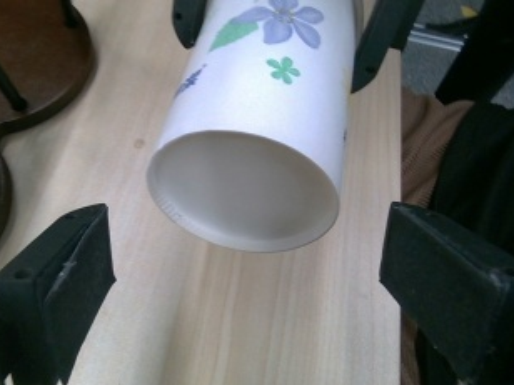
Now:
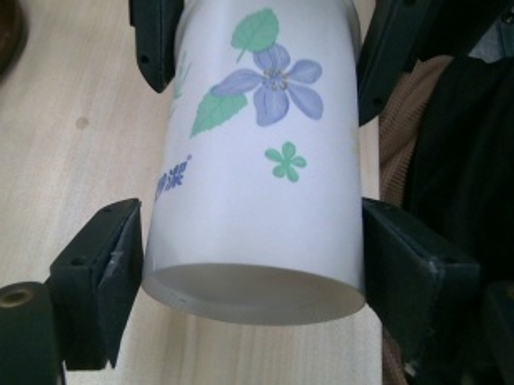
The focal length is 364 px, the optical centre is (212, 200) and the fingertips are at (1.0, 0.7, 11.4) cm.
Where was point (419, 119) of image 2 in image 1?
[441, 158]
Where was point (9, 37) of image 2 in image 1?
[83, 69]
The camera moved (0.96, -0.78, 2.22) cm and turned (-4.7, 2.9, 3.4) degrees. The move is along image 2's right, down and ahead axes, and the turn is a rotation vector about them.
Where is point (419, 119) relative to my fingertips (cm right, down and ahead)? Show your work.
Same point in image 1: (441, 158)
Lens distortion: small
Without the rotation = (441, 158) rotated by (4.7, -2.9, -3.4) degrees = (415, 116)
Shift in x = 415 − 419 = -4 px, too small to triangulate
Estimated depth ≈ 26.8 cm
Right of the camera ≈ 15.4 cm
Down from the camera ≈ -6.1 cm
Offset = (right, down, depth) − fingertips = (15.4, -6.1, 26.8) − (1.0, 0.7, 11.4) = (14.4, -6.8, 15.4) cm
Between the fingers? no
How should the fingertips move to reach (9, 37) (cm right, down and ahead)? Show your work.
Same point in image 1: (83, 69)
Lens distortion: small
Without the rotation = (83, 69) rotated by (4.7, -2.9, -3.4) degrees = (48, 40)
Shift in x = 48 − 9 = 39 px
Pixels from centre = 48 − 212 = -164 px
Depth = (focal length × move right − pixels from centre × move ahead) ÷ shift = (364 × 0.96 − (-164) × 2.22) ÷ 39 = (349.44 − (-364.08)) ÷ 39 = 713.52 ÷ 39 = 18.3 cm
Right of the camera = (x − centre x) × depth ÷ focal length = (9 − 212) × 18.3 ÷ 364 = -10.2 cm
Down from the camera = (y − centre y) × depth ÷ focal length = (37 − 200) × 18.3 ÷ 364 = -8.2 cm
Offset = (right, down, depth) − fingertips = (-10.2, -8.2, 18.3) − (1.0, 0.7, 11.4) = (-11.2, -8.9, 6.9) cm
Between the fingers? no
